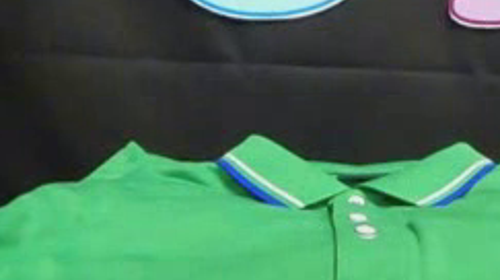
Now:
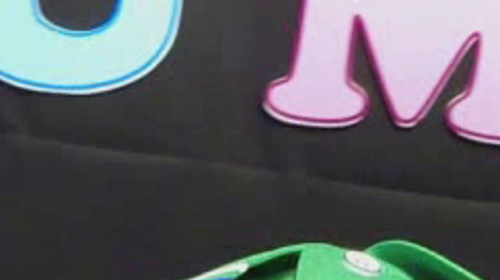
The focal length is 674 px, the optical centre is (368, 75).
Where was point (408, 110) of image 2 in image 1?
out of view
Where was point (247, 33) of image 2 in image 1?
out of view
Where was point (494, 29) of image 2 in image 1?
out of view
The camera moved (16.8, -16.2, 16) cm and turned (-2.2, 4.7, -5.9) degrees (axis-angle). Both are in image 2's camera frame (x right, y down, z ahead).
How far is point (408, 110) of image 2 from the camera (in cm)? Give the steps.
Match in image 1: out of view, so can't triangulate
Depth by eye ≈ 76.0 cm
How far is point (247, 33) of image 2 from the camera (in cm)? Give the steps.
Match in image 1: out of view, so can't triangulate
Depth by eye ≈ 73.8 cm
